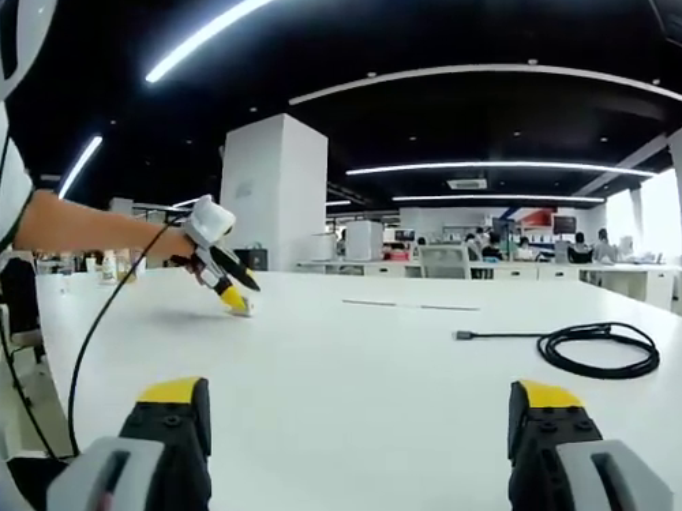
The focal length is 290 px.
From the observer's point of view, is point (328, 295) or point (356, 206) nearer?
point (328, 295)

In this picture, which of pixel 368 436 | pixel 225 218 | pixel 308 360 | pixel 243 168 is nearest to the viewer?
pixel 368 436

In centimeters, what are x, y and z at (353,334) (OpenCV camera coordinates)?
(1.6, 10.0, 35.4)

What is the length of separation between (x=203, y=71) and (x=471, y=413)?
3404 mm

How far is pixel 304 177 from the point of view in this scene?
363.9 cm

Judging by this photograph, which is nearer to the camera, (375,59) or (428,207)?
(375,59)

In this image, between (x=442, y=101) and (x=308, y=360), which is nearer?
(x=308, y=360)

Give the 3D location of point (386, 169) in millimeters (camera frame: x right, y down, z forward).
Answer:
(813, -1557, 5005)

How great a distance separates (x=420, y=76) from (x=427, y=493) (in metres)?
3.315

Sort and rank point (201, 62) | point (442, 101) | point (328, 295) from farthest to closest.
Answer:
point (442, 101), point (201, 62), point (328, 295)

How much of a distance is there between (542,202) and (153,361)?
6509mm

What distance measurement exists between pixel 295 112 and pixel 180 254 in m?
3.525

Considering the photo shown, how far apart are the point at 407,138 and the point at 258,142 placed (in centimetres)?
221.8

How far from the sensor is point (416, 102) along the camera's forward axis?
311.4cm

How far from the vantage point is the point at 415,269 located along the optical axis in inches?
105.23

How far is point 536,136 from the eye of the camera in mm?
3322

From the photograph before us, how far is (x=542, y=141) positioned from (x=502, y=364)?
472.5 centimetres

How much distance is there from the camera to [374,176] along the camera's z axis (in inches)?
207.89

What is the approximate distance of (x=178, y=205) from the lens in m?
5.893

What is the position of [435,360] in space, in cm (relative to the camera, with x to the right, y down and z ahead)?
(9.1, 10.2, 25.4)

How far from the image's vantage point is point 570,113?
2.489 metres

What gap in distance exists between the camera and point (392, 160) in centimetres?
492.5

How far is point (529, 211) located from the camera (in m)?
5.010
